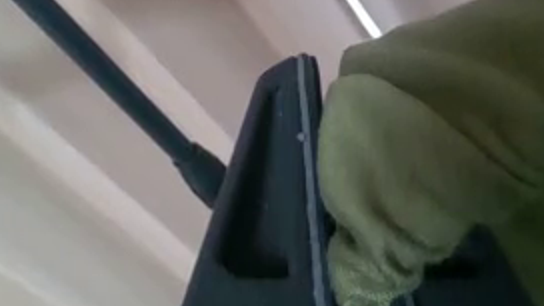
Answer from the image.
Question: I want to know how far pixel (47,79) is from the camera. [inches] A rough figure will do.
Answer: 25

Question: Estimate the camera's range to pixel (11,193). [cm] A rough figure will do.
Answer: 76

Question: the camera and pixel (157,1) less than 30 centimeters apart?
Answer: no

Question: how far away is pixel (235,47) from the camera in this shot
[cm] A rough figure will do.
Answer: 66

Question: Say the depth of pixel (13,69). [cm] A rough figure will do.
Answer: 64

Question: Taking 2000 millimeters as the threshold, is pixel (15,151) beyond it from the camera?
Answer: no

